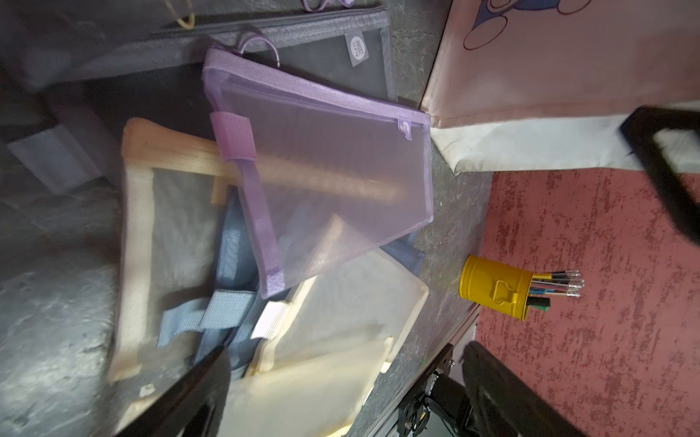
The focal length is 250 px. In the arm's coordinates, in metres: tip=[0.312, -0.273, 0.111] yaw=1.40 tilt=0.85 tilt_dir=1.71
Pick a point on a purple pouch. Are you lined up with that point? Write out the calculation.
Purple pouch: pixel (302, 166)
Where the gripper would land if lowered vertically: (255, 288)
Error right in the image: about 0.042 m
Error up in the image: about 0.064 m
Image right, in the arm's axes = (cos(yaw), sin(yaw)) = (cos(1.40), sin(1.40)) = (0.170, 0.985)
Image up, in the arm's axes = (-sin(yaw), cos(yaw)) = (-0.985, 0.170)
Move = error right * image right + error up * image up = 0.042 * (0.170, 0.985) + 0.064 * (-0.985, 0.170) = (-0.056, 0.052) m
New position = tip + move = (0.312, -0.273) + (-0.056, 0.052) = (0.256, -0.221) m
Distance to move = sqrt((-0.056)^2 + 0.052^2) = 0.076 m
Lined up (within 0.02 m)? 0.076 >= 0.02, so no
